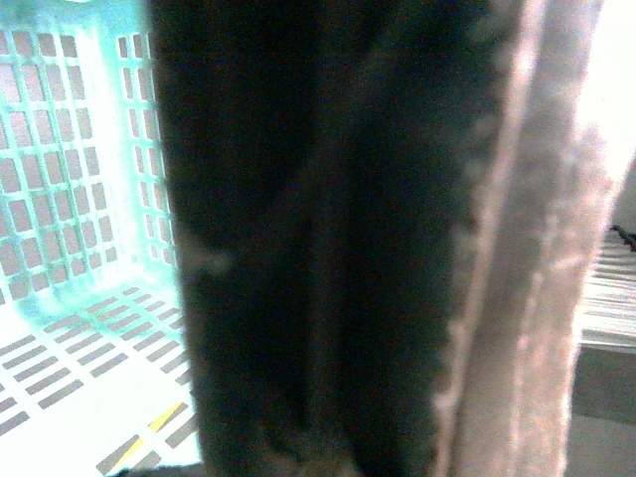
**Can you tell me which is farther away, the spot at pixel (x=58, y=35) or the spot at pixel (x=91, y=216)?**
The spot at pixel (x=91, y=216).

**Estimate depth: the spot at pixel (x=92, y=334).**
Roughly 28.7 centimetres.

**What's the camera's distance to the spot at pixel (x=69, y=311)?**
Roughly 29.3 centimetres.

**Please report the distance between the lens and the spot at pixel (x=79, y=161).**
Roughly 28.7 centimetres.

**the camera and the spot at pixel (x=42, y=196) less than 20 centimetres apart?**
Nope.

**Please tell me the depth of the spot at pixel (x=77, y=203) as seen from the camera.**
Roughly 29.1 centimetres.

